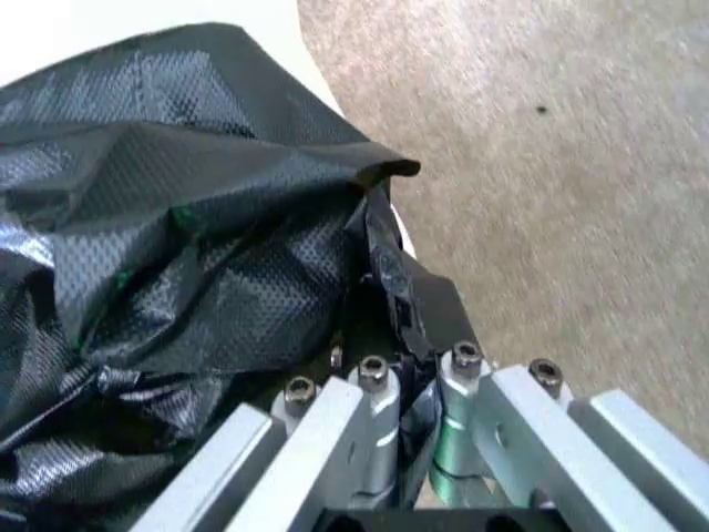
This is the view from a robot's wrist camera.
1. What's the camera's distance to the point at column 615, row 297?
27.3 cm.
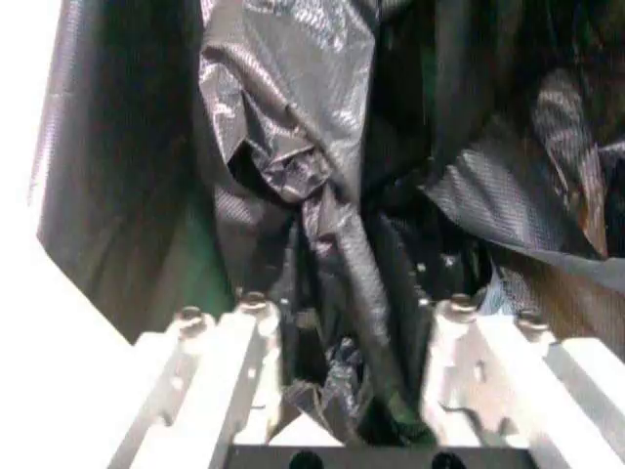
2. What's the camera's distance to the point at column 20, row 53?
15.0 cm.
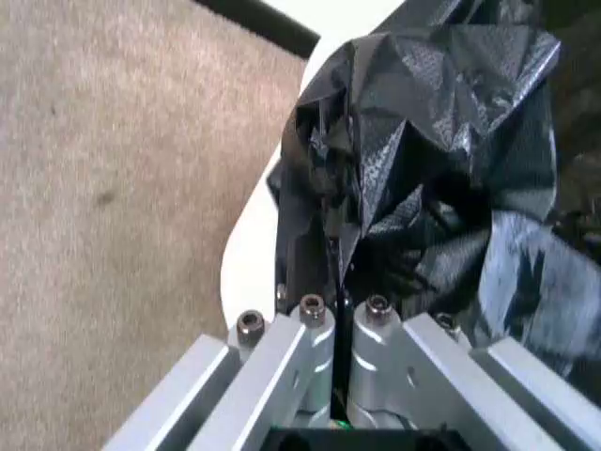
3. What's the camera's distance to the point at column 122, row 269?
35.5 cm.
